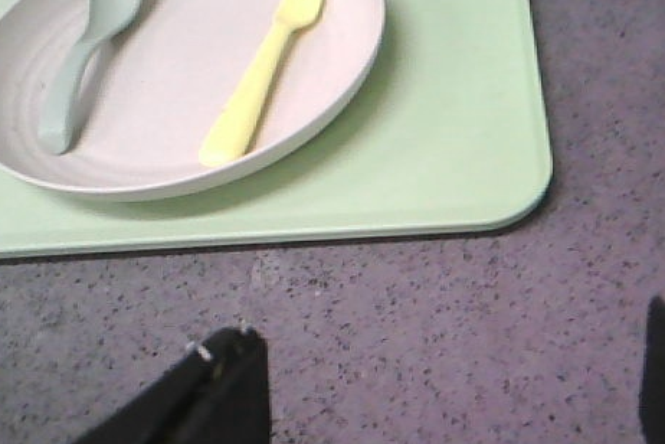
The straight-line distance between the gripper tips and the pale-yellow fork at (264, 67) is thirty-one centimetres.
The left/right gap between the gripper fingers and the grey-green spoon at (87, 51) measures twenty centimetres to the left.
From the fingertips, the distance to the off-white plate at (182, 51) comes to thirty-five centimetres.
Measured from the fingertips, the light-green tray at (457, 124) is twenty-five centimetres away.
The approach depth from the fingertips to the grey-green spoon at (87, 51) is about thirty centimetres.
